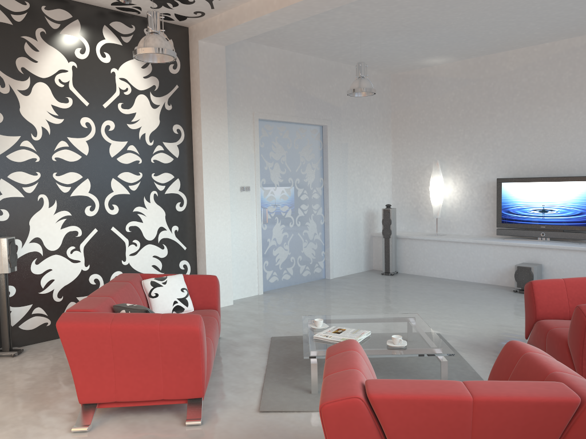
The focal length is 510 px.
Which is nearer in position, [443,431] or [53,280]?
[443,431]

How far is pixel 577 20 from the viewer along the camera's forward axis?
632 cm

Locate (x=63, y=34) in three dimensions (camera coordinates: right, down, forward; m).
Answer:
(-2.35, -1.90, 5.21)

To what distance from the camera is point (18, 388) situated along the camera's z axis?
3968 mm

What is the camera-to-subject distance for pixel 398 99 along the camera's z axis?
9.16 metres

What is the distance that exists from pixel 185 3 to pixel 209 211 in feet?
7.81

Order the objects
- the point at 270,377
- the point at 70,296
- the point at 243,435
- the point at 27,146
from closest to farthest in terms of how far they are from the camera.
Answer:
1. the point at 243,435
2. the point at 270,377
3. the point at 27,146
4. the point at 70,296

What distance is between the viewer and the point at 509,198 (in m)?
7.61

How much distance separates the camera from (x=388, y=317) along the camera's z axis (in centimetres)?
470

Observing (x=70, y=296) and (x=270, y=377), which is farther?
(x=70, y=296)

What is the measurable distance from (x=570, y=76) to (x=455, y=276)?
3.30 meters

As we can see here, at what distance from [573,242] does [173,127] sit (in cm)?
553

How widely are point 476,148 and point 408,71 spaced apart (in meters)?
1.90

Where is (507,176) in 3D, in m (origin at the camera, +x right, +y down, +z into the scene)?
(3.32, -0.67, 7.85)

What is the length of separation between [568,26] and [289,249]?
479cm

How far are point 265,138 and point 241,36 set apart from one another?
166cm

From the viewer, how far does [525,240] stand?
24.2ft

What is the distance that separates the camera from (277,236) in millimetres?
7515

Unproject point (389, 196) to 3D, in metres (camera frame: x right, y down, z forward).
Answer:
(1.79, -0.43, 9.34)

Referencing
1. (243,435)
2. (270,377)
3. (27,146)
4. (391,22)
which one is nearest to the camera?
(243,435)

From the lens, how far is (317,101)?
7889 mm

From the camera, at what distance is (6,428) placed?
3.30 m

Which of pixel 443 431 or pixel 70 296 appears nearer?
pixel 443 431
